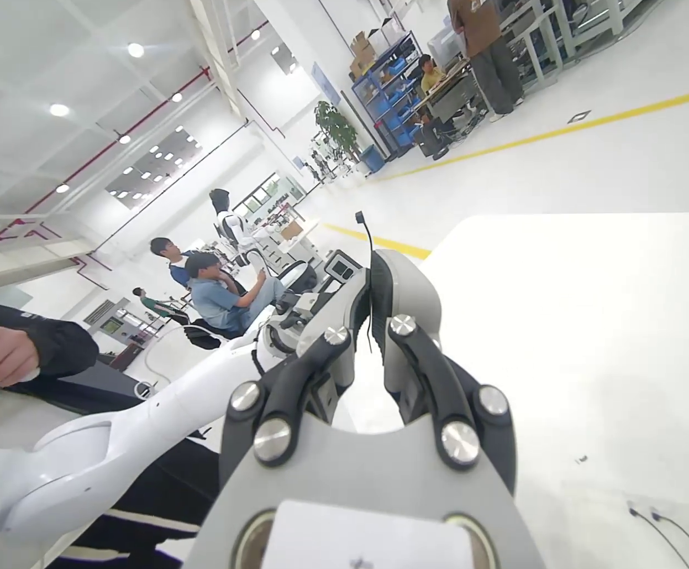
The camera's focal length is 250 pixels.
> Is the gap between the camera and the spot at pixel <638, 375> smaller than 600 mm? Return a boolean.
true
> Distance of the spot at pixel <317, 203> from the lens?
Somewhere near 617.4 cm.
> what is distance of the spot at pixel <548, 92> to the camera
Maybe 232.0 cm.
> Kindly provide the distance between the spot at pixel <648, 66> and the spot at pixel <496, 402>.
Best guess: 318.3 cm.
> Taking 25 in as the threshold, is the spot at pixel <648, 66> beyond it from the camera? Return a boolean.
true
